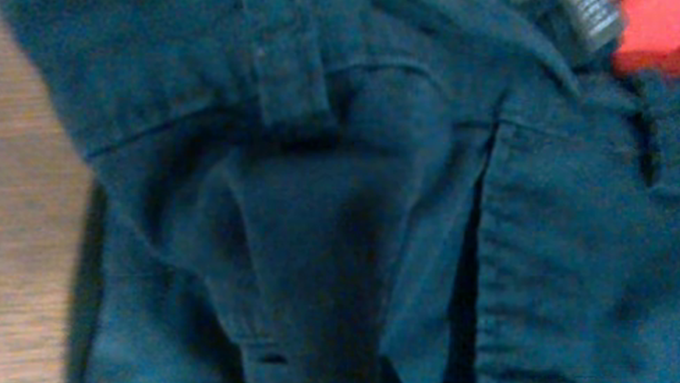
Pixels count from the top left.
Any idea how far the spot at <119, 139> is from the navy shorts located at <577, 270>?
16.1 cm
How far from the camera would you say the navy shorts located at <577, 270> is?
15.9 cm
Give me the direct distance from the spot at <492, 314> to the spot at <35, 14>.
18.0 cm
Give me the direct distance from the spot at <367, 96> to the spot at <333, 158>.
2.5 cm
Estimate the distance from the camera to the spot at <367, 96>.
14.5 cm
Distance from camera to the spot at <333, 158>: does it exceed 7.8 cm?
Yes
